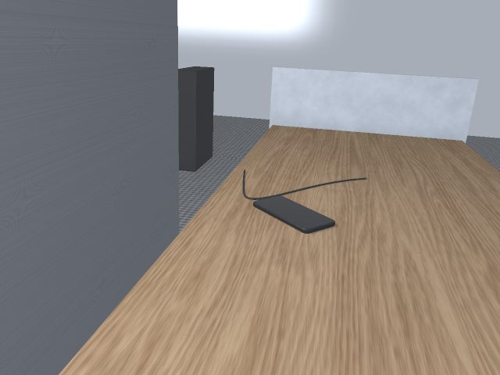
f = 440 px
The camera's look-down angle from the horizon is 19°.
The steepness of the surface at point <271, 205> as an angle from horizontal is 0°.
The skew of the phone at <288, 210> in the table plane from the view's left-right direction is 54°.
